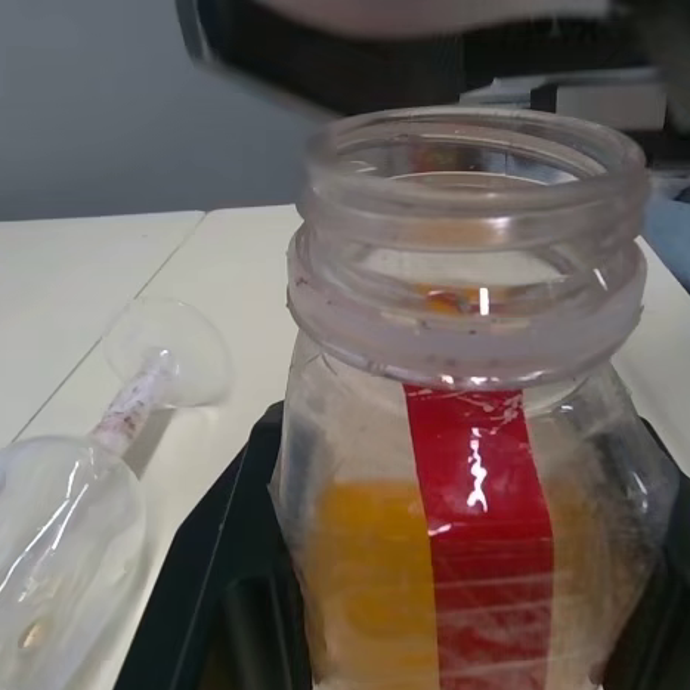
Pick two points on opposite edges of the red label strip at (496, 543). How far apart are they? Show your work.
Physical size ≈ 1.2 cm
Opposite edges: (432, 551), (551, 537)
Apparent size = √((551 - 432)² + (551 - 537)²) = 120 px
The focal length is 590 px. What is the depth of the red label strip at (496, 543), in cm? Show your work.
Distance from the camera = focal length × physical size / apparent size = 590 × 1.2 / 120 = 5.9 cm
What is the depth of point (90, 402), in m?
0.350
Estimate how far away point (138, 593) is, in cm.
23.0
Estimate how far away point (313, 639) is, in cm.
6.6
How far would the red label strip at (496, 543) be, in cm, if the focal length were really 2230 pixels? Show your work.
Distance from the camera = focal length × physical size / apparent size = 2230 × 1.2 / 120 = 22.3 cm
